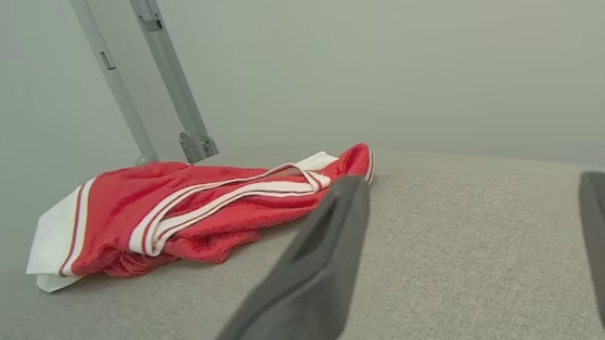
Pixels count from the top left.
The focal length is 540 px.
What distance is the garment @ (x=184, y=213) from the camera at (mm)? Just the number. 485
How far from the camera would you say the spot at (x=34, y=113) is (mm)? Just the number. 1031
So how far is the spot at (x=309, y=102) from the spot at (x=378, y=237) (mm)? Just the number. 624
